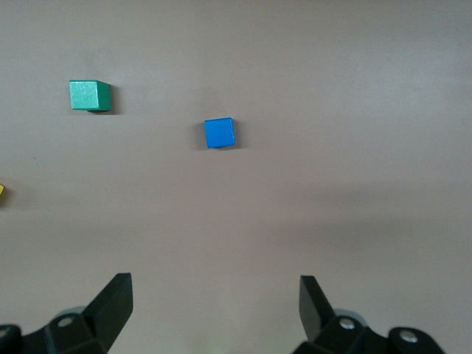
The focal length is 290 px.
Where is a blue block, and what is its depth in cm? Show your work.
Pixel: (218, 129)
Edges: (217, 119), (221, 147)
Apparent span = √((221 - 217)² + (147 - 119)²) = 28 px
Actual span ≈ 5.0 cm
Distance = focal length · actual span / apparent span = 290 · 5.0 / 28 = 51.8 cm
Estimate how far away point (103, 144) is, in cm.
56.1
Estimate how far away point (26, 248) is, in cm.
59.8
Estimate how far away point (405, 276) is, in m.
0.624
